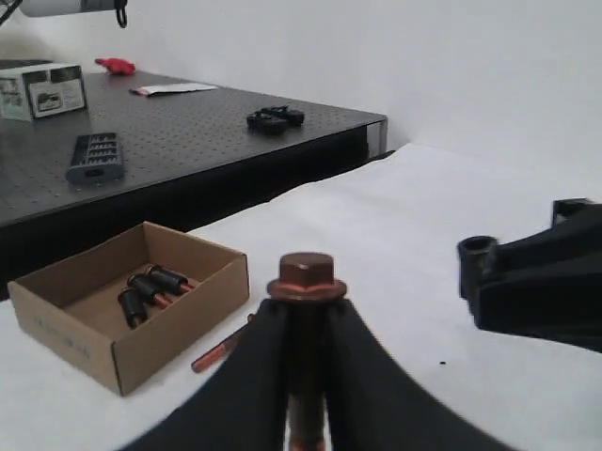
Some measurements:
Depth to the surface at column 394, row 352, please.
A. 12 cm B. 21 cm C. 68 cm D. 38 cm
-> D. 38 cm
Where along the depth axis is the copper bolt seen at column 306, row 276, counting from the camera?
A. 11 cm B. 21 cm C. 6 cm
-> A. 11 cm
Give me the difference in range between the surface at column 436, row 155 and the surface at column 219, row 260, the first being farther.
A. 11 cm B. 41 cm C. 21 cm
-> B. 41 cm
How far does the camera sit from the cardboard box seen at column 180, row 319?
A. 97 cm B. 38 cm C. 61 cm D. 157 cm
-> B. 38 cm
